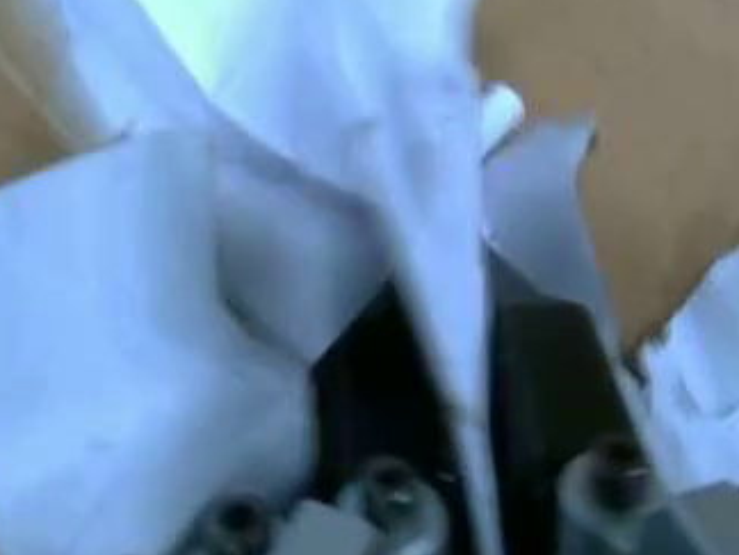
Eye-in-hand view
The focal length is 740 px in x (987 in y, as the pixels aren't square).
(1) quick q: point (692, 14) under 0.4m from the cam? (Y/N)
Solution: Y
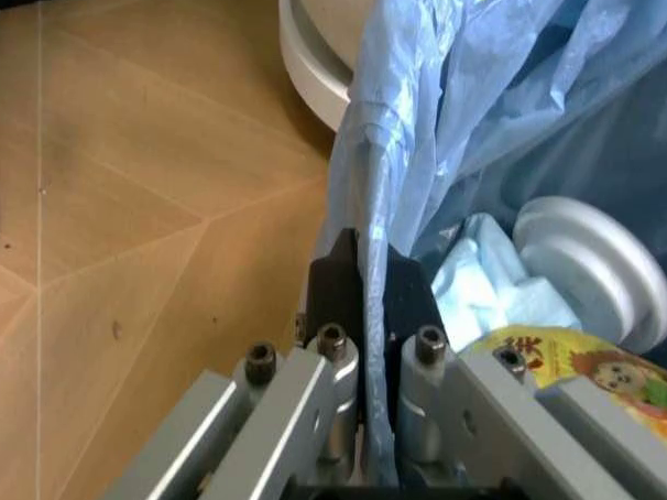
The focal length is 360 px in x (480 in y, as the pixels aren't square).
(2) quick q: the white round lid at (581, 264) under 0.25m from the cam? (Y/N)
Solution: Y
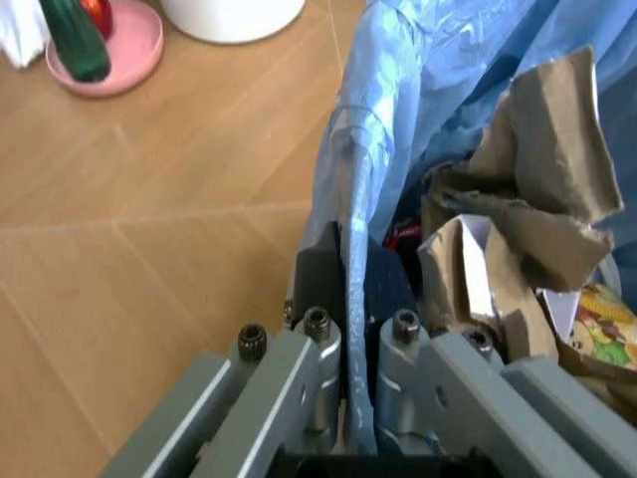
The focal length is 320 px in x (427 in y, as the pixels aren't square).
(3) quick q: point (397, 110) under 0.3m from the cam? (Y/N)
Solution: Y
